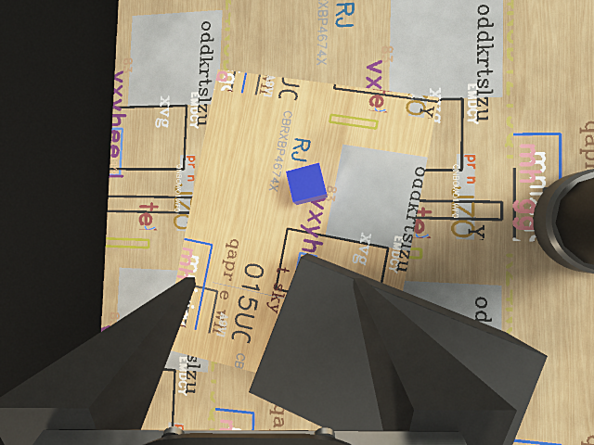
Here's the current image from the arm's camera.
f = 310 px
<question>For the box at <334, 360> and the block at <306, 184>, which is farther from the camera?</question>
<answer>the block</answer>
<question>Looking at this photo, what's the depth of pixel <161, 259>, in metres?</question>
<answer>about 0.329 metres</answer>
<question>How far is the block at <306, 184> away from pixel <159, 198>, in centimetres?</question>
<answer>about 16.2 centimetres</answer>
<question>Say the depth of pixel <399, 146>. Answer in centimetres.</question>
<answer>about 30.2 centimetres</answer>
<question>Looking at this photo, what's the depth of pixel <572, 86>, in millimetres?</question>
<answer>about 285 millimetres</answer>
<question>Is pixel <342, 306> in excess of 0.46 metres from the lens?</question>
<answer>no</answer>
